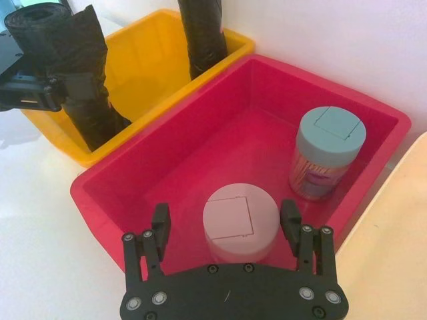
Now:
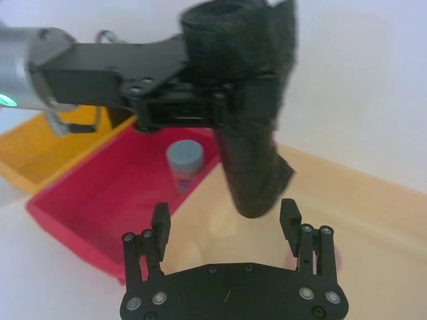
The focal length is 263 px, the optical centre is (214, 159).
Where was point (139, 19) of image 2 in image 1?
out of view
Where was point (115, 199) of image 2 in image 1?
[193, 181]
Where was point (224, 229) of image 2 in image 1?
[373, 265]
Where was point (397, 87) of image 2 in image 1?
out of view
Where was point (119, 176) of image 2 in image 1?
[200, 147]
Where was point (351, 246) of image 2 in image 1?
out of view
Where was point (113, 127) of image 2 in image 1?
[193, 73]
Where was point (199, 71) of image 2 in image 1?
moved
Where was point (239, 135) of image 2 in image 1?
moved
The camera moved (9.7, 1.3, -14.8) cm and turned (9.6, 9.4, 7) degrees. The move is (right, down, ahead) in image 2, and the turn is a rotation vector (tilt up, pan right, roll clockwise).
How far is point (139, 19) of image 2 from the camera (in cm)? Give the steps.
In image 1: out of view, so can't triangulate
Depth by eye ≈ 38.7 cm
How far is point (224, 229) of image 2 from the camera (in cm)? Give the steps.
In image 1: (373, 265)
Lens distortion: small
Without the rotation = (373, 265) rotated by (-9.6, -9.4, -7) degrees = (342, 290)
Disparity in x = 342 - 224 = 118 px
Pixels from centre = 342 - 214 = 128 px
Depth = (focal length · move right - pixels from centre · move ahead) / disparity = (263 · 9.7 - 128 · (-14.8)) / 118 = (2551.1 - (-1894.4)) / 118 = 4445.5 / 118 = 37.7 cm
